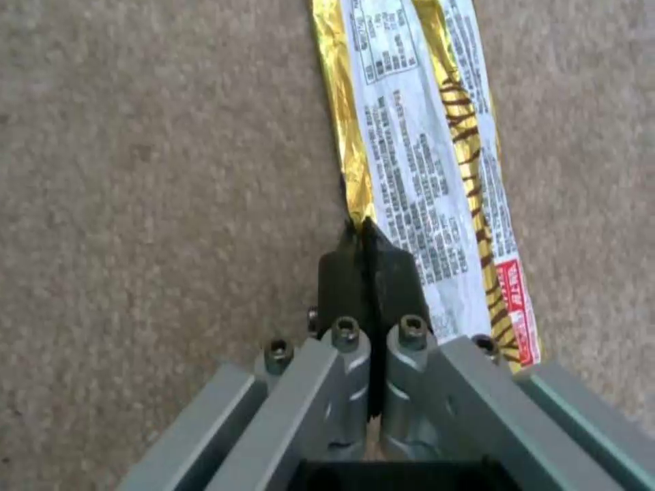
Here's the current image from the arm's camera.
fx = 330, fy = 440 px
A string stretched from pixel column 144, row 172 to pixel column 298, row 361 would measure 3.0 inches.
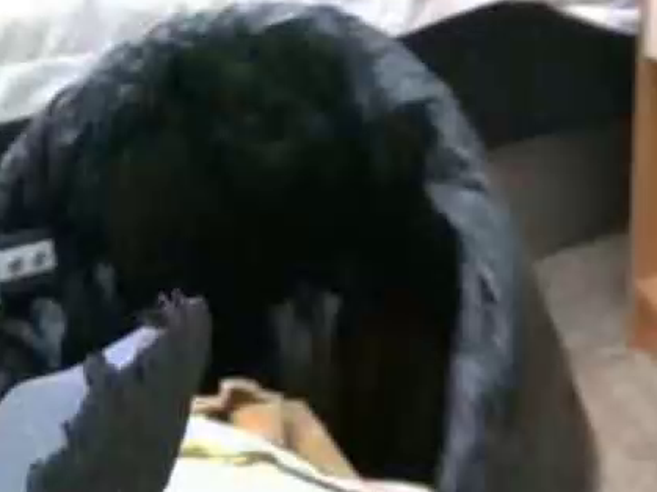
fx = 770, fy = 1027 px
A string stretched from pixel column 69, row 235 to pixel column 569, row 33 would measure 25.9 inches.
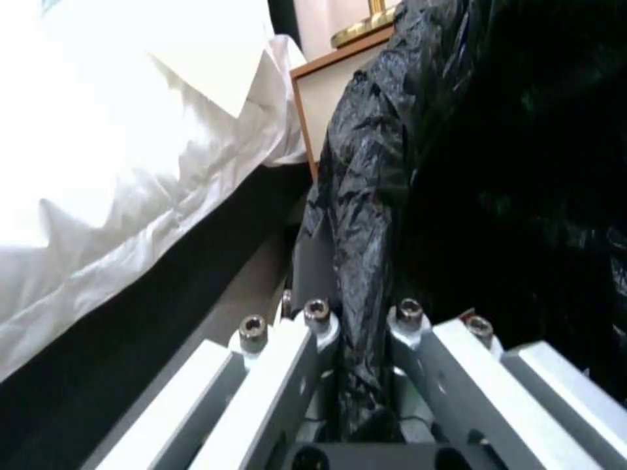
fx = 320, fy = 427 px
A string stretched from pixel column 149, row 344 to pixel column 240, row 55 would measure 13.5 inches.
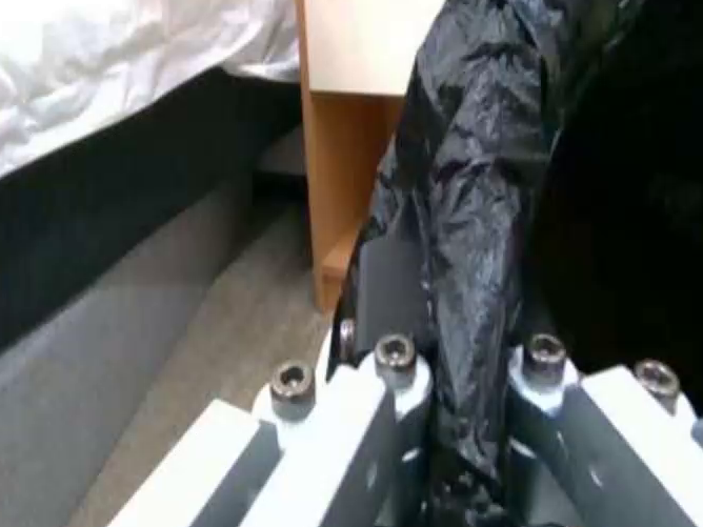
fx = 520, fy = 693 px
A string stretched from pixel column 76, row 20 to pixel column 319, row 48 would measure 13.4 inches.
